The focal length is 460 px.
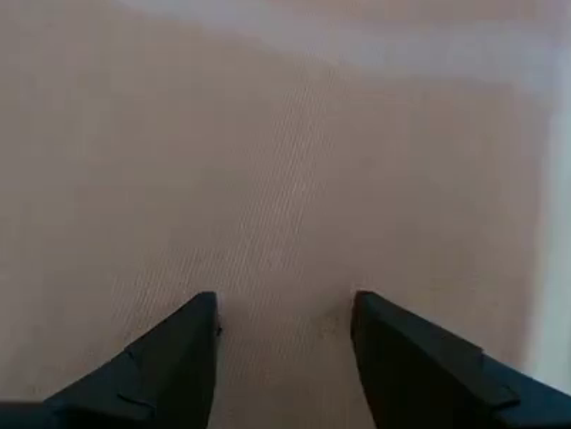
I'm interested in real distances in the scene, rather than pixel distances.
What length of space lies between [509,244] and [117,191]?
0.355ft

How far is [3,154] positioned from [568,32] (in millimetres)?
173

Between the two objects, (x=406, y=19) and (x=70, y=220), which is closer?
(x=70, y=220)

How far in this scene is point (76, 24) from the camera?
13.2 centimetres

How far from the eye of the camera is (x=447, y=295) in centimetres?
12.6

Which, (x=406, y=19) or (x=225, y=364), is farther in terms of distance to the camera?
(x=406, y=19)

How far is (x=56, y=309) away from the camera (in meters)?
0.110

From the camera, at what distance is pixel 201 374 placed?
83 mm

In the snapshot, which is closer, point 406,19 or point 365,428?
point 365,428

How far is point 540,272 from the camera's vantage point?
13.3 centimetres

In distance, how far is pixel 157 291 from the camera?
0.378 feet

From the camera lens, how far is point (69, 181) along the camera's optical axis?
0.393 ft

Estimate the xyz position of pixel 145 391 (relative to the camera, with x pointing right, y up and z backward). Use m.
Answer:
(-0.019, -0.024, -0.059)

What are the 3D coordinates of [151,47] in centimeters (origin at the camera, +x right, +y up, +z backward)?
(-4.0, 4.9, -13.4)

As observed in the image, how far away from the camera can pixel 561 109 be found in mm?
149

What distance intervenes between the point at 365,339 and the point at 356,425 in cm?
3.2

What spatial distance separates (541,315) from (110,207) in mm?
119

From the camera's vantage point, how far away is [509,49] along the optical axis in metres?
0.151

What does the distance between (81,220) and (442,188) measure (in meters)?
0.099

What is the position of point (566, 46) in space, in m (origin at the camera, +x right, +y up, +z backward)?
(0.085, 0.051, -0.155)

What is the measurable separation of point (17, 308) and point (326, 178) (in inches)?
3.48
